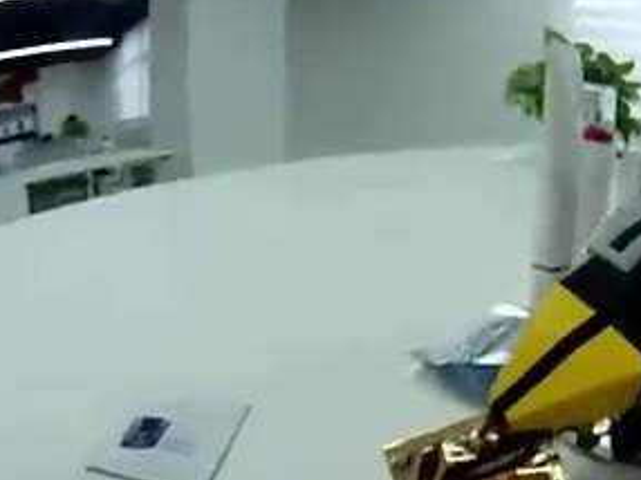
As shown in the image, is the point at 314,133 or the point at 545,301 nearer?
the point at 545,301

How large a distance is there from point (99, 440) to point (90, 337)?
12.5 centimetres

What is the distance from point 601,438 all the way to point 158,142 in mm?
3158

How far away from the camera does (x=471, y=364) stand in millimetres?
239

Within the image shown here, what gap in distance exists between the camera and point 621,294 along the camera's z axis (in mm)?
142

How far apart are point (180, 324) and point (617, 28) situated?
2630mm

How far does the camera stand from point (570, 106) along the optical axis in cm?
26.5

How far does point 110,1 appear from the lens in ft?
14.810

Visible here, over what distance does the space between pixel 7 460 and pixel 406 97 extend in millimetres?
3158

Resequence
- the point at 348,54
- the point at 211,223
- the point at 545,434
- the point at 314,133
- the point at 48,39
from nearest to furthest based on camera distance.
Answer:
the point at 545,434
the point at 211,223
the point at 348,54
the point at 314,133
the point at 48,39

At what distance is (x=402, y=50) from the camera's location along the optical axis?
3003 millimetres

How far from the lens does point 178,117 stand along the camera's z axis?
2.736 m

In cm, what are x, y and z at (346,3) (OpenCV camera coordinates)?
(13.3, -178.6, 326.9)

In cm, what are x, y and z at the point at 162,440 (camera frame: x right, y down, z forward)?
(-7.5, 8.9, 19.6)

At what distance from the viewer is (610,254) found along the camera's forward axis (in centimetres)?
15.9

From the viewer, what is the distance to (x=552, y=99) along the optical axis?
10.59 inches

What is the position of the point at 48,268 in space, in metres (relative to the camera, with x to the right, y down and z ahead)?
(-0.310, 0.022, 0.473)

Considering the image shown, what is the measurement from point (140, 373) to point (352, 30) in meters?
3.449

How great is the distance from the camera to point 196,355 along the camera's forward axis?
0.898ft

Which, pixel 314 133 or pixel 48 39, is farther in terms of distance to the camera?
pixel 48 39

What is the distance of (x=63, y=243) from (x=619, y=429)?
0.639 metres

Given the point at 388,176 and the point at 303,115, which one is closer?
the point at 388,176

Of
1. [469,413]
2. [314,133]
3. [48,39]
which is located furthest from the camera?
[48,39]
